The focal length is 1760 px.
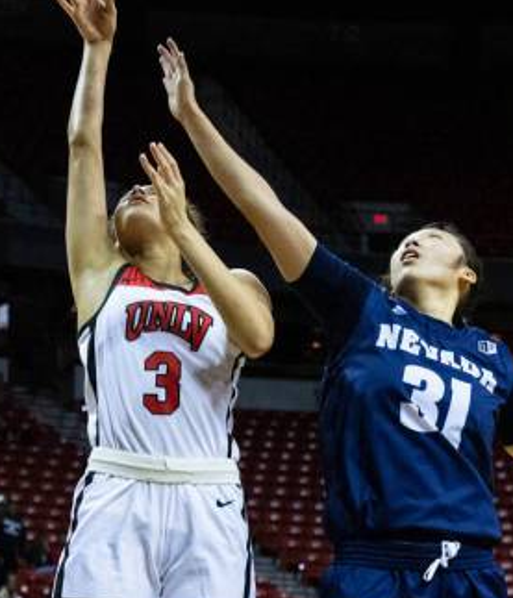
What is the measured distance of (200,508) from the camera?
17.1ft

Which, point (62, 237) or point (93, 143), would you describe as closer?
point (93, 143)

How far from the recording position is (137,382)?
210 inches

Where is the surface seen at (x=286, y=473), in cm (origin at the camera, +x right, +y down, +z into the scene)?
(50, 294, 2979)

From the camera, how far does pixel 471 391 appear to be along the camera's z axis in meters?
5.22

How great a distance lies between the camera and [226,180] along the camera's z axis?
500cm

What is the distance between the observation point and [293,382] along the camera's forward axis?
32.9 meters

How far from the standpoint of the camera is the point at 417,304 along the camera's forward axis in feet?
17.9

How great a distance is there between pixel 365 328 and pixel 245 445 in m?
25.3

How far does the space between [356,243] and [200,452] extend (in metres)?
26.6

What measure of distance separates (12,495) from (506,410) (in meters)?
21.7

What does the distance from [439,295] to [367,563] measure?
0.94 meters

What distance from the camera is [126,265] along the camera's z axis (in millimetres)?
5630

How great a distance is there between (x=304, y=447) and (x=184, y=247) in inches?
1019

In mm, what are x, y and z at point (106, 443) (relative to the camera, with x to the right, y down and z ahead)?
(-450, 433, 5310)

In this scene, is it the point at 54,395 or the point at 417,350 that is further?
the point at 54,395

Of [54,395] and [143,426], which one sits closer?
[143,426]

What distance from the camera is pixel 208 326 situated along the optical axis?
545 centimetres

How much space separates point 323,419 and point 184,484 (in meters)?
0.45

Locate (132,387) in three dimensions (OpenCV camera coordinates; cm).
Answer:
(-37, 27, 532)

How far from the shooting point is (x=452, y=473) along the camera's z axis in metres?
5.12
